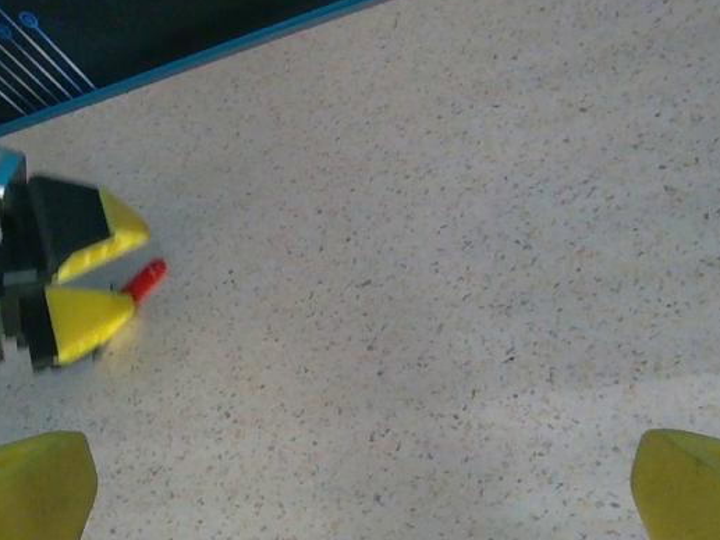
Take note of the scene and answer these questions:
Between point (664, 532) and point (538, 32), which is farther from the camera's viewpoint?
point (538, 32)

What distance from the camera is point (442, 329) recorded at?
319 millimetres

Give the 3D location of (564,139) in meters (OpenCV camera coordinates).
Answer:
(0.132, -0.084, 0.350)

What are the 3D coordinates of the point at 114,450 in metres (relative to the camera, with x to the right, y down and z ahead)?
(-0.163, 0.120, 0.362)

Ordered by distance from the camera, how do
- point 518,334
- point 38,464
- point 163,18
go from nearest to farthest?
point 38,464 < point 518,334 < point 163,18

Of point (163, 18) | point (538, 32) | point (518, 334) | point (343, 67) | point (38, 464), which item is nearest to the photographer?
point (38, 464)

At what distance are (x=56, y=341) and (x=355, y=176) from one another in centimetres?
23.9

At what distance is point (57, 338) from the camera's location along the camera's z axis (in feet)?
1.222

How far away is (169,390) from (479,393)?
0.208 metres

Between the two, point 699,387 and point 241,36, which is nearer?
point 699,387

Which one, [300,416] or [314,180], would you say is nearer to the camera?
[300,416]

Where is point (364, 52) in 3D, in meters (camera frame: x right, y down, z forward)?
(0.004, -0.188, 0.464)

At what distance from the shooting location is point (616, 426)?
264mm

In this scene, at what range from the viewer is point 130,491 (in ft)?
1.125

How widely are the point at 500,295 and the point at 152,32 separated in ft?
1.552

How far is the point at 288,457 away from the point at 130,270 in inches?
8.57

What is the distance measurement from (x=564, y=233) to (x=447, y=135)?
115mm

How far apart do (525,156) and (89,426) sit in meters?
0.350

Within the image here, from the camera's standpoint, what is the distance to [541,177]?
34.3 centimetres

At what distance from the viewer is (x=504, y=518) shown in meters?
0.263

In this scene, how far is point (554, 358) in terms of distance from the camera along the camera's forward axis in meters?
0.289

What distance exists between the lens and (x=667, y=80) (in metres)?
0.344

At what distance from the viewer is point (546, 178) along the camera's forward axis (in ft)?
1.120
